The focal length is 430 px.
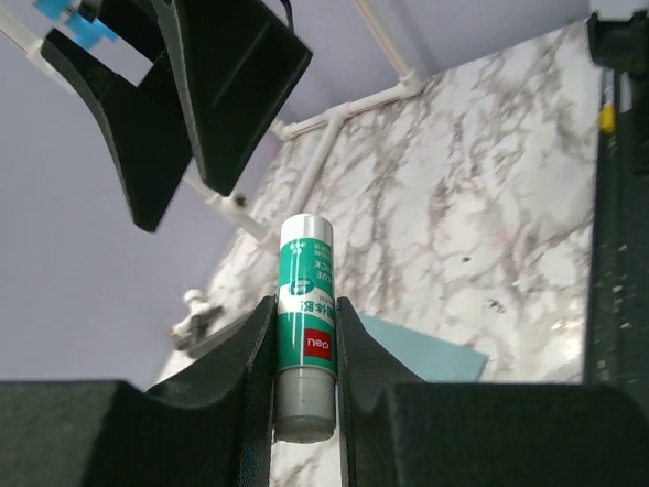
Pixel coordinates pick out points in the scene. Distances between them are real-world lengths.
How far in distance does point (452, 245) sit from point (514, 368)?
19.3cm

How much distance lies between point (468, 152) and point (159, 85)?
0.52 meters

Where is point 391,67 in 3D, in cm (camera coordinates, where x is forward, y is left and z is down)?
(93.5, -14.5, -37.8)

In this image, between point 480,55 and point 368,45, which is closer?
point 480,55

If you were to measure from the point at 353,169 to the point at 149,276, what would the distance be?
44.5 centimetres

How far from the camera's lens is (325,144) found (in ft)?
3.07

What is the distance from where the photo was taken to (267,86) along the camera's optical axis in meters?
0.20

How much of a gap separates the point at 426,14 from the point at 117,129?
2.435 ft

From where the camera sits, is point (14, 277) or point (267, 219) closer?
point (14, 277)

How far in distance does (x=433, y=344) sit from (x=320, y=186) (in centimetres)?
45.8

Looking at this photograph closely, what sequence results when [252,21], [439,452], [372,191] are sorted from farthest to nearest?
[372,191] > [252,21] > [439,452]

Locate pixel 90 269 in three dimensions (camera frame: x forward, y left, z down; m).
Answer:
(0.755, 0.410, 0.046)

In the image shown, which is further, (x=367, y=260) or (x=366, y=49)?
(x=366, y=49)

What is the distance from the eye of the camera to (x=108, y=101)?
253 millimetres

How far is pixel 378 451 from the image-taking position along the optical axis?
0.098 feet

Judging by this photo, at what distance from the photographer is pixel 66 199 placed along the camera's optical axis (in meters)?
0.73

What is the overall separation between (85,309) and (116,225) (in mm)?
159

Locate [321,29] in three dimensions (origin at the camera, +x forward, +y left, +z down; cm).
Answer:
(91.3, 0.7, -45.0)

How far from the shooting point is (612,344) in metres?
0.39

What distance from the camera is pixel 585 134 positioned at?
55.3 centimetres

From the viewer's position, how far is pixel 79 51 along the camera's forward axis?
0.25m

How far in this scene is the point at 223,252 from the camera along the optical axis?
3.156 ft

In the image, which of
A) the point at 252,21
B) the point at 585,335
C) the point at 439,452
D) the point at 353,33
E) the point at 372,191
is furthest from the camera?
the point at 353,33
